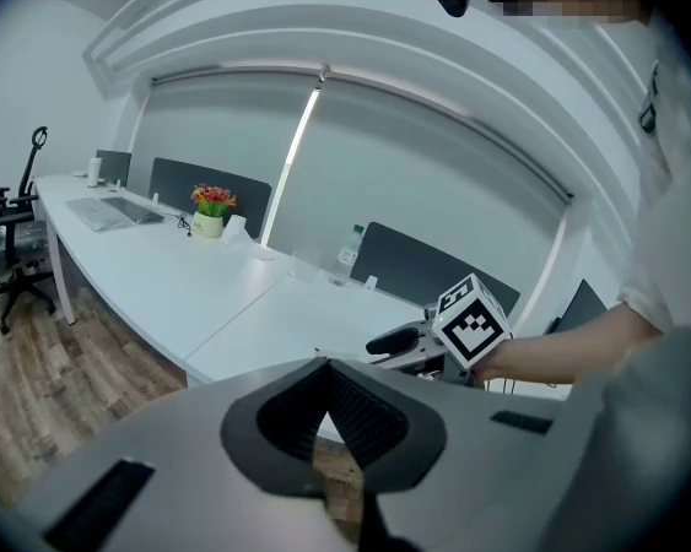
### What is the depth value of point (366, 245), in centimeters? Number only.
69.0

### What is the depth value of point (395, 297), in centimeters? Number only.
74.4

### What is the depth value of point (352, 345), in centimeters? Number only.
37.4

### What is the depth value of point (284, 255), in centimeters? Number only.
72.0

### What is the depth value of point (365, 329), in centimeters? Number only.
45.2

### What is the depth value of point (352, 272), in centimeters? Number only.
72.3

